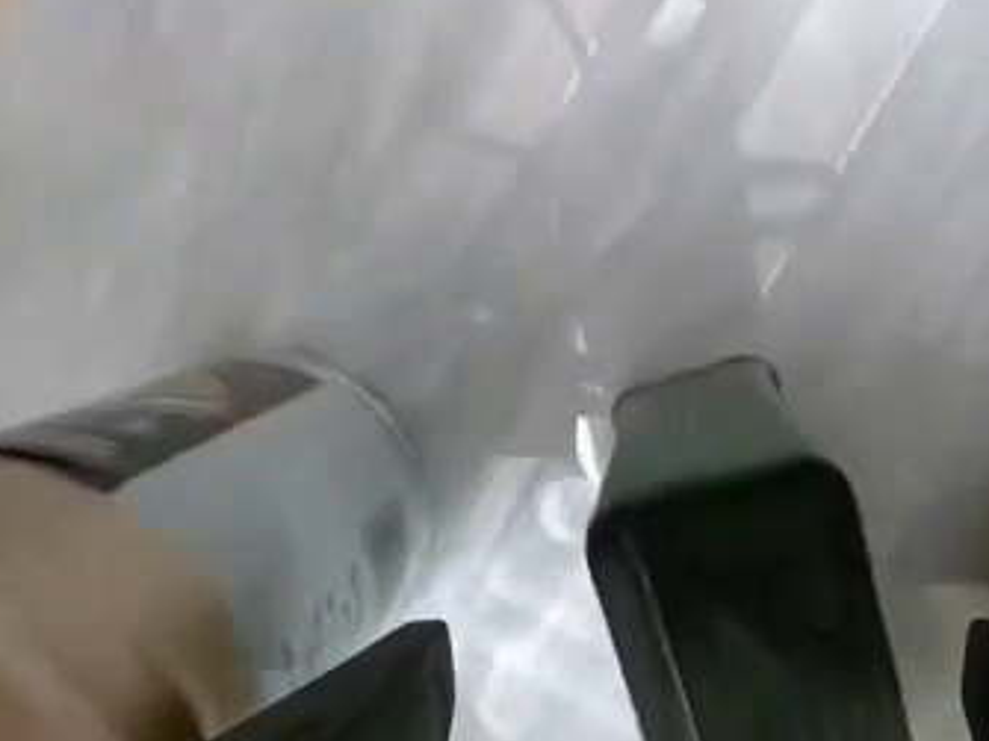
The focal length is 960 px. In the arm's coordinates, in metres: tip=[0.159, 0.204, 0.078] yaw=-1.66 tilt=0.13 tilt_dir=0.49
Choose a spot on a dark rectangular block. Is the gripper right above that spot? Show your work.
Dark rectangular block: pixel (760, 671)
Spot straight below the gripper: (721, 655)
Offset right in the picture ≈ 0.004 m
Offset up in the picture ≈ -0.002 m
Picture right, in the arm's axes = (cos(yaw), sin(yaw)) = (cos(-1.66), sin(-1.66)) = (-0.089, -0.996)
Picture up, in the arm's axes = (-sin(yaw), cos(yaw)) = (0.996, -0.089)
Move = offset right · picture right + offset up · picture up = 0.004 · (-0.089, -0.996) + (-0.002) · (0.996, -0.089) = (-0.002, -0.004) m
New position = tip + move = (0.159, 0.204) + (-0.002, -0.004) = (0.157, 0.200) m
Length of the move = √((-0.002)² + (-0.004)²) = 0.004 m
Lined up (within 0.02 m)? 0.004 < 0.02, so yes
